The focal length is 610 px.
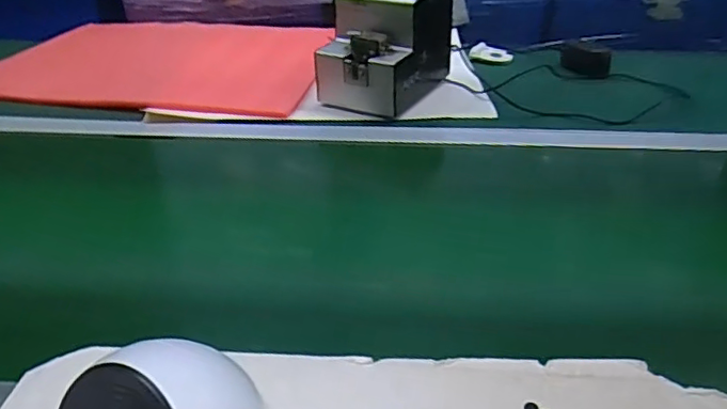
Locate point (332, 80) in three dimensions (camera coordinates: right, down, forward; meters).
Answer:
(-0.042, -0.169, 0.831)

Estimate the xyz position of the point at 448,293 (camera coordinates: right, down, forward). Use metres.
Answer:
(0.217, 0.225, 1.554)

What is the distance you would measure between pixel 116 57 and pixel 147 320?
2.136 feet

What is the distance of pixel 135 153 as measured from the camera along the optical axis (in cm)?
132.6

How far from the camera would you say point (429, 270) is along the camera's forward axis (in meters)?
1.55

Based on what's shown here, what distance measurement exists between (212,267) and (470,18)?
81.6 centimetres

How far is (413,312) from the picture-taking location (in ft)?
5.19

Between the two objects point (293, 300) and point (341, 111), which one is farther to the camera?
point (293, 300)

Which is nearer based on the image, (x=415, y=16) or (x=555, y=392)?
(x=555, y=392)

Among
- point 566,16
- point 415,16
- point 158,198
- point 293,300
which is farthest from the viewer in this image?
point 293,300

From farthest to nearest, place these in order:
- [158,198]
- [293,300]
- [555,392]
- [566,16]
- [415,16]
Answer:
[293,300] > [158,198] > [566,16] > [415,16] > [555,392]

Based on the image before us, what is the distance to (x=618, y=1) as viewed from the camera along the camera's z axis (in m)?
1.14

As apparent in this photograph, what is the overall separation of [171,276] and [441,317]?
2.221ft

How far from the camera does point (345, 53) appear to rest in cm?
81.7

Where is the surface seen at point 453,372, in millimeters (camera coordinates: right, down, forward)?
(64, 120, 439)

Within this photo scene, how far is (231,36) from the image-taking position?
1188 mm

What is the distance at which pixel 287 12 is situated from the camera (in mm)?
1188

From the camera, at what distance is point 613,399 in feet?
1.36

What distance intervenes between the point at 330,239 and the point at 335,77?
0.75 metres

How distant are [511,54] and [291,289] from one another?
2.653 feet

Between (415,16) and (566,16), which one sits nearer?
(415,16)

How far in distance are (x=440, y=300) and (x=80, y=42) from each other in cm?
100.2

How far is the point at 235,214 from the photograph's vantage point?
4.764ft
